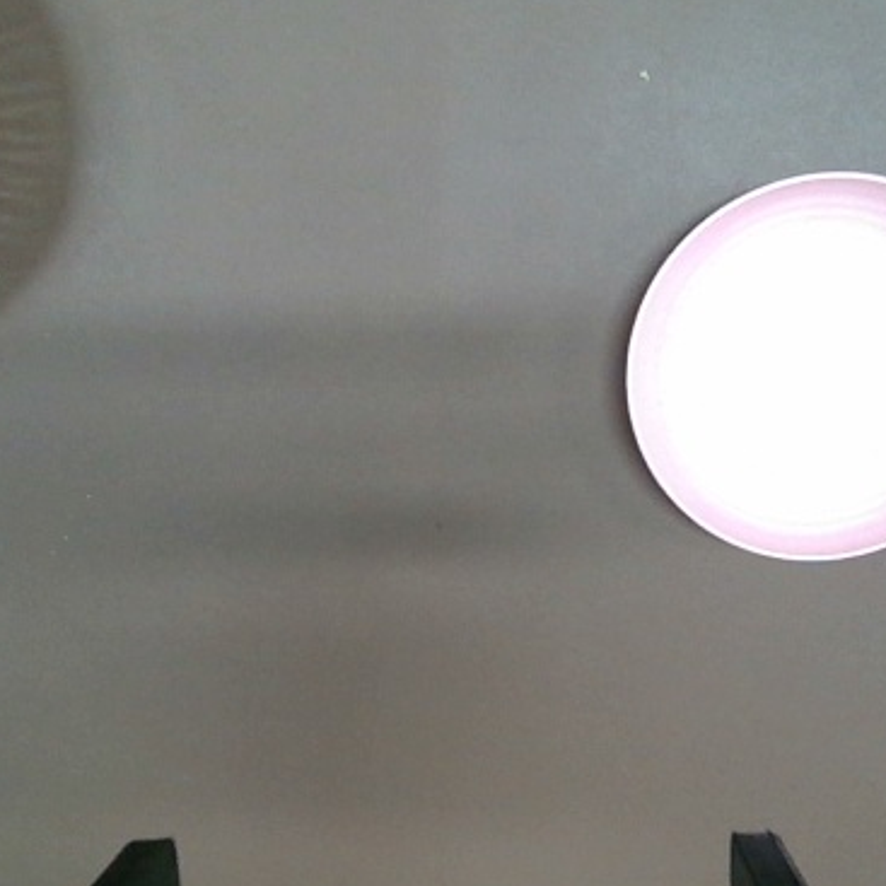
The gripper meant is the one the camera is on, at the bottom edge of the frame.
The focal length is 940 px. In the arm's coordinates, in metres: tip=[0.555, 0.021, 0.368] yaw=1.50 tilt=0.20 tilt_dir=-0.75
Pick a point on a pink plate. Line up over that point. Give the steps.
Pink plate: pixel (831, 339)
Going straight down, the gripper lands at: (575, 438)
Offset right in the image ~ 0.132 m
Offset up in the image ~ 0.055 m
Image right, in the arm's axes = (cos(yaw), sin(yaw)) = (cos(1.50), sin(1.50)) = (0.071, 0.997)
Image up, in the arm's axes = (-sin(yaw), cos(yaw)) = (-0.997, 0.071)
Move = offset right * image right + offset up * image up = 0.132 * (0.071, 0.997) + 0.055 * (-0.997, 0.071) = (-0.045, 0.136) m
Goal = tip + move = (0.555, 0.021) + (-0.045, 0.136) = (0.510, 0.157) m
Distance to move = sqrt((-0.045)**2 + 0.136**2) = 0.143 m
Lined up before moving (within 0.02 m)? 0.143 >= 0.02, so no
